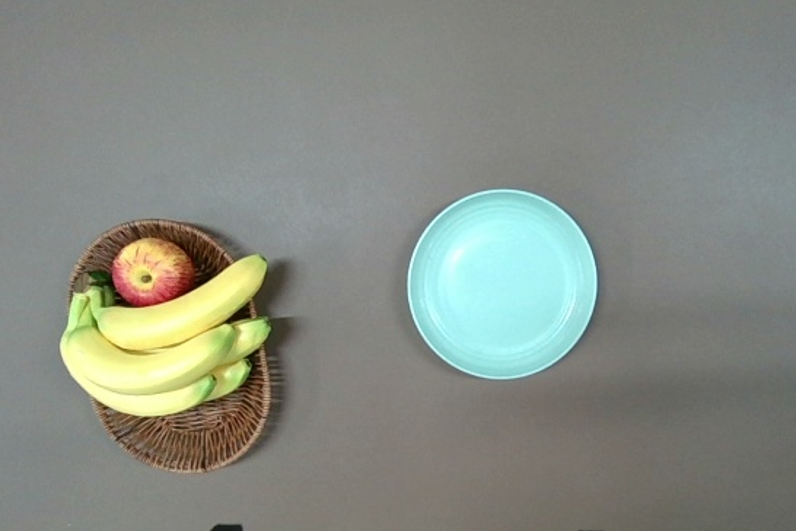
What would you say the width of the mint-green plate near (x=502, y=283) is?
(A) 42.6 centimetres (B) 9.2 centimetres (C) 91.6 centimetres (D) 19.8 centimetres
D
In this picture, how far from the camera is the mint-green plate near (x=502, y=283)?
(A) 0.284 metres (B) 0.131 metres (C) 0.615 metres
C
